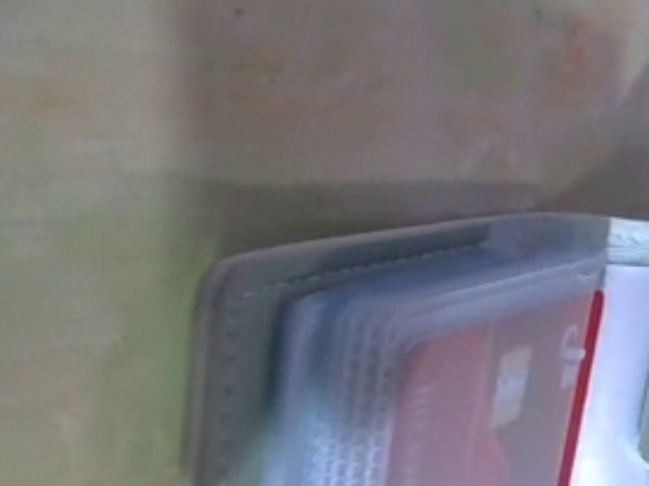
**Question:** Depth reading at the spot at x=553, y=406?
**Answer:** Around 5.2in

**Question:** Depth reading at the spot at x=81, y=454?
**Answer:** Around 3.7in

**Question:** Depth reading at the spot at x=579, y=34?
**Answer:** Around 5.8in

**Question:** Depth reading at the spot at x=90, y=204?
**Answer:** Around 3.5in

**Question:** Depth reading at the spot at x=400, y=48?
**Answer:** Around 4.6in

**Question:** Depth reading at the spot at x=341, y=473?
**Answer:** Around 4.2in

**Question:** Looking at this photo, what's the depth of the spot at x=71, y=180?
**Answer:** Around 3.4in

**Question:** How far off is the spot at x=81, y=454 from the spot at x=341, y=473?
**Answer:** Around 1.2in

